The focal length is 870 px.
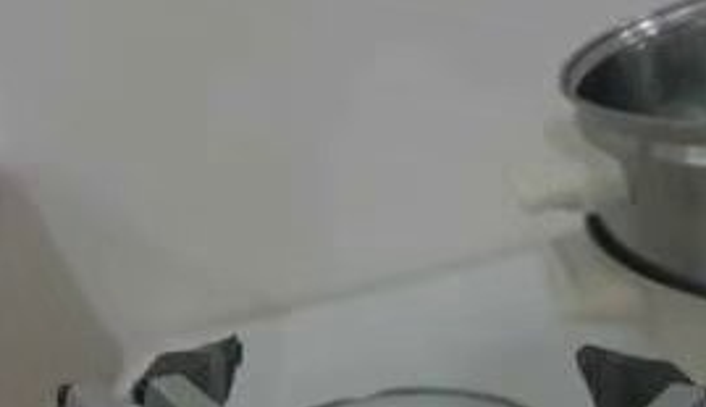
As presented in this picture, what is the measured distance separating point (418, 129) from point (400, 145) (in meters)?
0.021

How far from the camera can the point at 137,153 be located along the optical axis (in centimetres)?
76.2

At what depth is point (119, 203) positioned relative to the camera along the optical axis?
0.778 m

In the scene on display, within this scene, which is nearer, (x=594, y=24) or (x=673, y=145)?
(x=673, y=145)

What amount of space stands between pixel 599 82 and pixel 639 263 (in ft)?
0.402

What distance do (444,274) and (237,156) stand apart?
209 millimetres

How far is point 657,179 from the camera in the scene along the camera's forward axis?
0.347 meters

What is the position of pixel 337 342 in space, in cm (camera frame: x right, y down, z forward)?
(-1.2, 11.2, 71.2)

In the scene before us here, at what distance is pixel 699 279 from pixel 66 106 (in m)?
0.570

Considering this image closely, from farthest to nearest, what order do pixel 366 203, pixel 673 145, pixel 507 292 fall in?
pixel 366 203 → pixel 507 292 → pixel 673 145

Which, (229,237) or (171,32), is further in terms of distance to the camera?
(229,237)

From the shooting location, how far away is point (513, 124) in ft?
2.429

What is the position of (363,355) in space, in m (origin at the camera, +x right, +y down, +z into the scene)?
(0.009, 0.116, 0.678)

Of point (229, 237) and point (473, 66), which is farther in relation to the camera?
point (229, 237)

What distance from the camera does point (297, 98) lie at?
740 mm

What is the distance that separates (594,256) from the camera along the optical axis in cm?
42.4

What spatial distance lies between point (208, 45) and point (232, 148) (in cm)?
9.1

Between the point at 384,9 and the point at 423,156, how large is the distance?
13.2 centimetres

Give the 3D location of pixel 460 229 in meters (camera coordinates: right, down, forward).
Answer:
(0.096, 0.022, 0.772)

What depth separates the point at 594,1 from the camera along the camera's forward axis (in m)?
0.704

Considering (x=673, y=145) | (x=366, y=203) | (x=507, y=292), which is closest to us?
(x=673, y=145)

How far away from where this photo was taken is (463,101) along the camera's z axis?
0.735 metres

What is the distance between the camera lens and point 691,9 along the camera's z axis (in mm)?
487
